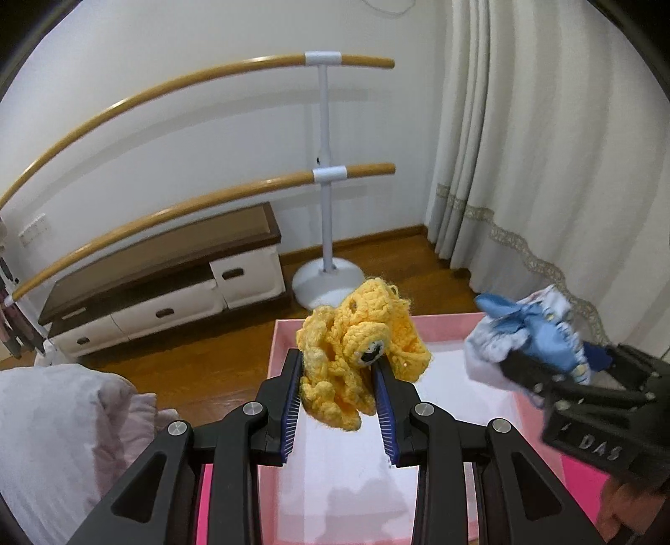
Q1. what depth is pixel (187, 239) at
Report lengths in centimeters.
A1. 103.7 centimeters

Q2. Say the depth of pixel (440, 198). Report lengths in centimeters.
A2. 138.5 centimeters

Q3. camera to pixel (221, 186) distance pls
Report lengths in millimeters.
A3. 1098 millimeters

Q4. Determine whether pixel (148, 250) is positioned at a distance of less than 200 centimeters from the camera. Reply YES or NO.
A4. YES

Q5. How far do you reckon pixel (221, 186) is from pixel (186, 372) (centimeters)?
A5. 90.6 centimeters

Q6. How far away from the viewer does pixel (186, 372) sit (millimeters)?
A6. 1077 millimeters

